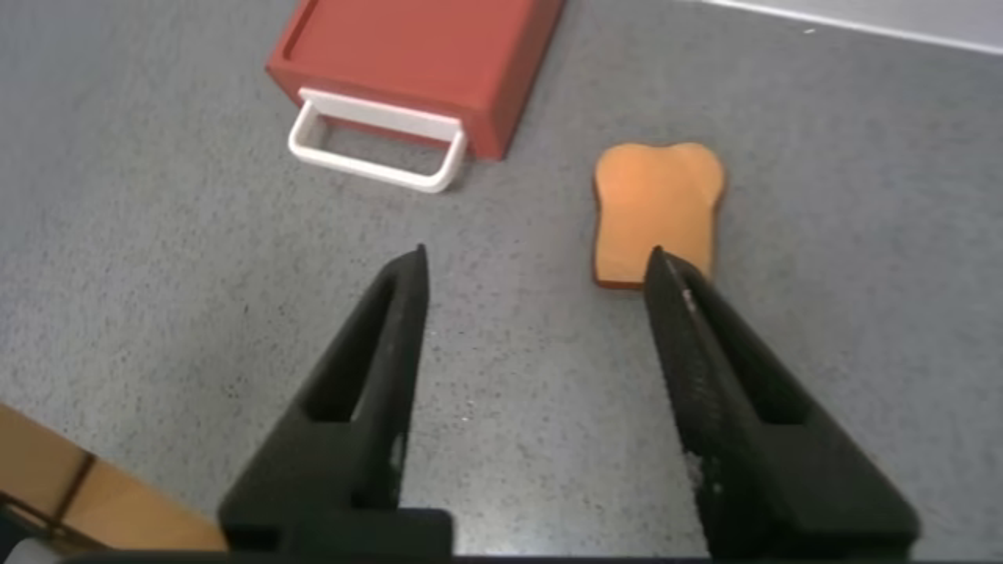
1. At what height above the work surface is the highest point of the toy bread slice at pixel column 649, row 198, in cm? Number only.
2.5
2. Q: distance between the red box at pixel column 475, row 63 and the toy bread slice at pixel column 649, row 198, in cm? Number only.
16.5
